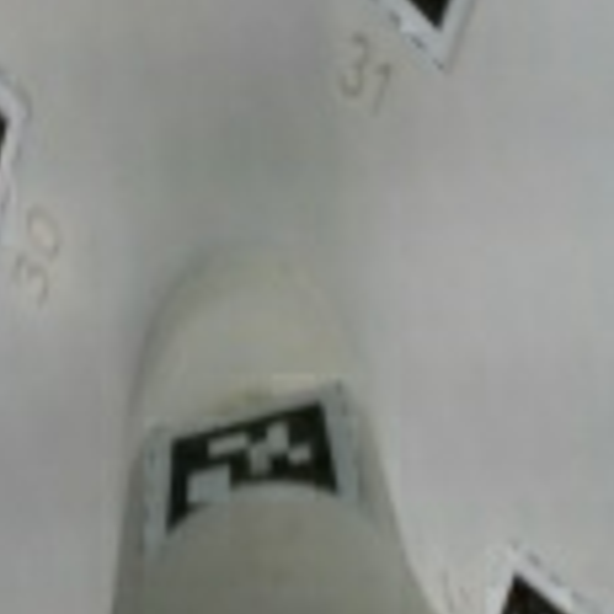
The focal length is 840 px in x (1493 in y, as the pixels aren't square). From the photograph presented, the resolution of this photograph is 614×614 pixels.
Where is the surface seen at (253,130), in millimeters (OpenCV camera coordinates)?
(-10, -18, 153)

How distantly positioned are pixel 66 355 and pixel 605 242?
101mm

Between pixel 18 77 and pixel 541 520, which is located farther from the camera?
pixel 541 520

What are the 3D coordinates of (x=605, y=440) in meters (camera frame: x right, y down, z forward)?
(0.057, 0.015, 0.167)

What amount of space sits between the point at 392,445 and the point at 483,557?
22 mm

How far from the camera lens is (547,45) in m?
0.157

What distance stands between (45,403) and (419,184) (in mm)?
73

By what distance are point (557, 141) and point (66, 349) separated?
9.2 cm

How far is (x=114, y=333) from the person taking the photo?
0.153 meters

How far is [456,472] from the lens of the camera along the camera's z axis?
16.4cm

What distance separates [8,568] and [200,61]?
65mm

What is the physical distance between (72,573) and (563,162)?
10.1 cm

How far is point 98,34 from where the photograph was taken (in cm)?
14.7

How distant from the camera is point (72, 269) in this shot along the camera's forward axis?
0.151 metres

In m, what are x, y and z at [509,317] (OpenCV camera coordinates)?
(0.038, 0.001, 0.162)

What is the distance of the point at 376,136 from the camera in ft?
0.511

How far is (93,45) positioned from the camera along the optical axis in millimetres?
147

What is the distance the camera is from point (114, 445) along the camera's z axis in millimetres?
156

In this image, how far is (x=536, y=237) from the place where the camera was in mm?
161
